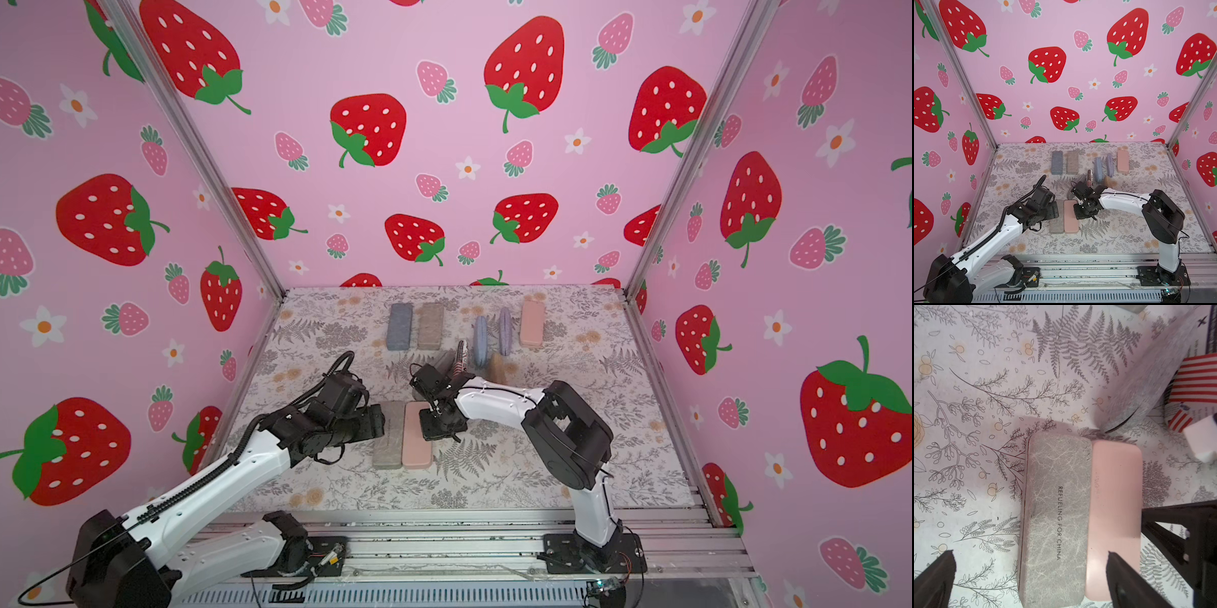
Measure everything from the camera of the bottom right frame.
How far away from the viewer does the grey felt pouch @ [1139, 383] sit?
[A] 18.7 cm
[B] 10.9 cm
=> A
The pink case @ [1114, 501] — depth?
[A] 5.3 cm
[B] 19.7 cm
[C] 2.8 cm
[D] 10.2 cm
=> B
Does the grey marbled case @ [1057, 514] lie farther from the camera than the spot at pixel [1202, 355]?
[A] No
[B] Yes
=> A
